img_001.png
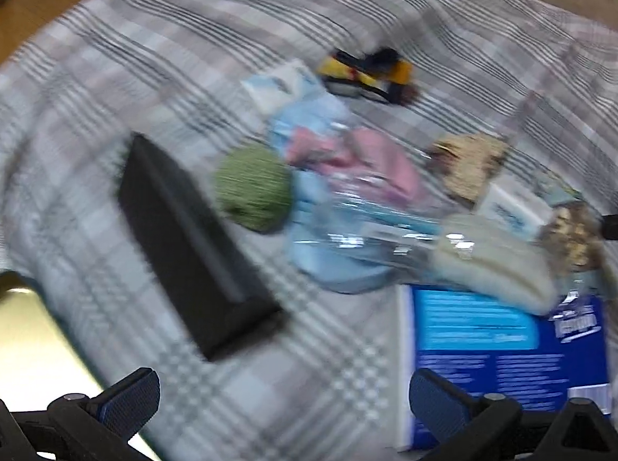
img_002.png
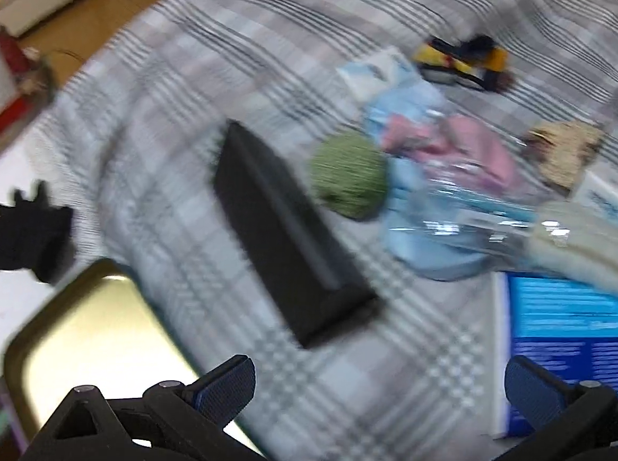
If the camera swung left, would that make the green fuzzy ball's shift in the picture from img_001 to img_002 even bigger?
yes
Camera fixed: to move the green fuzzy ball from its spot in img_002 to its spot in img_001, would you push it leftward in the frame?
yes
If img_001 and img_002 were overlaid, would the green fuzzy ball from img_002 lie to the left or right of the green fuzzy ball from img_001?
right
